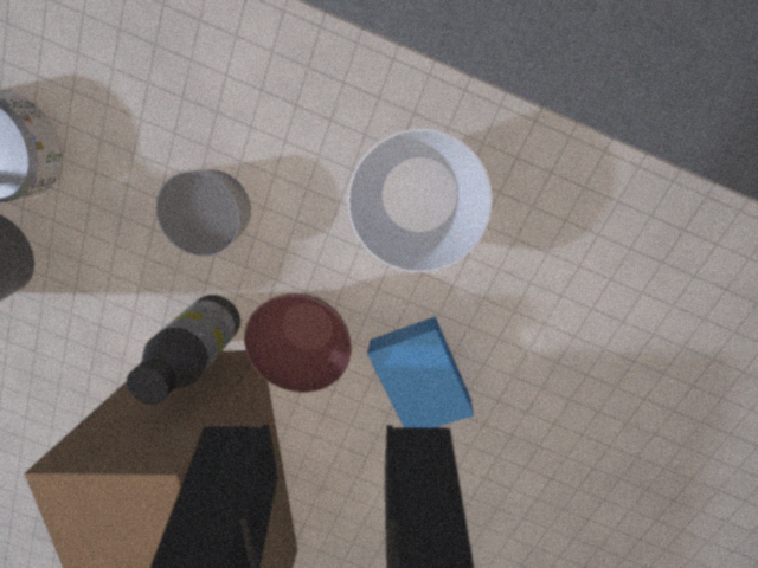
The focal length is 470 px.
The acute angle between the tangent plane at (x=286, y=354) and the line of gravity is 40°.
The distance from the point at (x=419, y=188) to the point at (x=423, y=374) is 0.154 meters.
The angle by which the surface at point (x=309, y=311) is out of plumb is 89°.
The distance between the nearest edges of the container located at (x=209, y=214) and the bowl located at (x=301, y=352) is 0.051 meters.
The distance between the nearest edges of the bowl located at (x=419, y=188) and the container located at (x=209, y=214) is 0.086 meters.
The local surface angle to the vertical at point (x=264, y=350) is 30°.
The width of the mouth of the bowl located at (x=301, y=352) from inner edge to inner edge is 0.087 meters.
